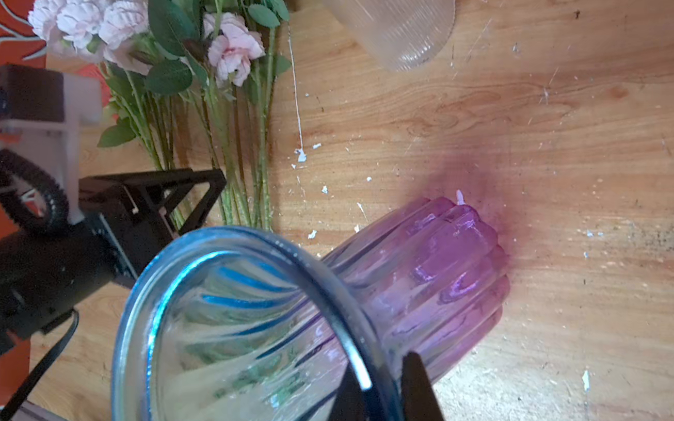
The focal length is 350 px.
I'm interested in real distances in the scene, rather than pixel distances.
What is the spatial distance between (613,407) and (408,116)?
0.822 feet

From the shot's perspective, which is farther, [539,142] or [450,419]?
[450,419]

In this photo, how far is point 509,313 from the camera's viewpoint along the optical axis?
25.9 cm

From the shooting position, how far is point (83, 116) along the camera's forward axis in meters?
0.25

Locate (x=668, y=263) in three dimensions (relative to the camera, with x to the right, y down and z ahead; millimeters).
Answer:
(217, 33, 203)

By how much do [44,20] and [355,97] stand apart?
1.286ft

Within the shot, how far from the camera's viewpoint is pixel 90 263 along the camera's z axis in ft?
0.84

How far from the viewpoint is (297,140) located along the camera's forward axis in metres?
0.37

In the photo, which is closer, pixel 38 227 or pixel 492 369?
pixel 38 227

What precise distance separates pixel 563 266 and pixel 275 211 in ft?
0.91

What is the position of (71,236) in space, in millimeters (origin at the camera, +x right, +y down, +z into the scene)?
(-166, 13, 250)

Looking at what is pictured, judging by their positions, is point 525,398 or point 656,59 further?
point 525,398

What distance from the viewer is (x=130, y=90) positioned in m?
0.47

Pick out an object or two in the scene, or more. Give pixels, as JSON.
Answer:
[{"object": "purple vase", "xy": [437, 260]}]

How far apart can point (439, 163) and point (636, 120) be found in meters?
0.14

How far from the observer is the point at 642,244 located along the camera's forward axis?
0.690 feet

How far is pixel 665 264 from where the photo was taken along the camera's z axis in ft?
0.67

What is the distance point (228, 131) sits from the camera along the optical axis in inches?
16.72
